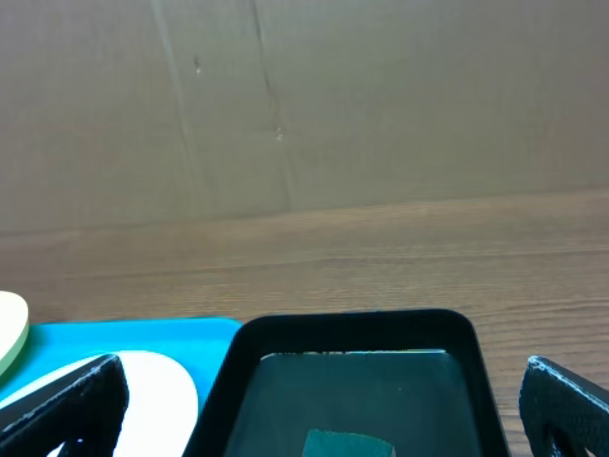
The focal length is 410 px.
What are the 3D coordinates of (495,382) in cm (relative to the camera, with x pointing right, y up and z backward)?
(14.3, -11.5, -30.0)

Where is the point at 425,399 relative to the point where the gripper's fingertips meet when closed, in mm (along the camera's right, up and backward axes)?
(85, -90, -201)

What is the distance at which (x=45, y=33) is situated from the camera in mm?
608

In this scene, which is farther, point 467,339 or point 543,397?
point 467,339

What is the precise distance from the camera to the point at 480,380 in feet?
0.88

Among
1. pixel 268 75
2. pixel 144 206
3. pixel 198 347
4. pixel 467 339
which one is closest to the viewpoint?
pixel 467 339

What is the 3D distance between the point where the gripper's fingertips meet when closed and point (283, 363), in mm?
272

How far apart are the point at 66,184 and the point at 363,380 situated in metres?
0.63

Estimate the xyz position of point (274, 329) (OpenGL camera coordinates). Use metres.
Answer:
(-0.025, -0.086, -0.355)

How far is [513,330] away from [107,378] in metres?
0.34

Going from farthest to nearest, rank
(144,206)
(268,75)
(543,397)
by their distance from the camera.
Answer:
1. (144,206)
2. (268,75)
3. (543,397)

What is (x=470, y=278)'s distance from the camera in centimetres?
42.1

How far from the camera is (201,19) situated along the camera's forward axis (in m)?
0.56

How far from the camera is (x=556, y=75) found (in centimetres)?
51.8

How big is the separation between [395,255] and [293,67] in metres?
0.29

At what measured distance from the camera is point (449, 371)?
1.027ft

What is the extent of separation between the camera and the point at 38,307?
518 mm

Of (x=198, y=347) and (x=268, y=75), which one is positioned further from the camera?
(x=268, y=75)

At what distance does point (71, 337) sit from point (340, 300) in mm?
283

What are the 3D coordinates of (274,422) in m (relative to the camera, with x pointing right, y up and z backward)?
(-0.022, -0.142, -0.303)

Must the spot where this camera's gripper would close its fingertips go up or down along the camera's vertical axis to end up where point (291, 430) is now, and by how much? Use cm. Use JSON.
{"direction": "down", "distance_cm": 10.9}

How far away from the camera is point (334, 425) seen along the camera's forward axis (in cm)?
29.1

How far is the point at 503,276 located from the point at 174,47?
522mm

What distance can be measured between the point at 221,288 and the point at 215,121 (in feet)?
0.88

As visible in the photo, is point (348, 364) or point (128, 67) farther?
point (128, 67)

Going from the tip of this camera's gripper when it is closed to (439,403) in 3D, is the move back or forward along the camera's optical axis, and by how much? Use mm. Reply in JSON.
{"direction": "forward", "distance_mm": 195}

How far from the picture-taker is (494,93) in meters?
0.54
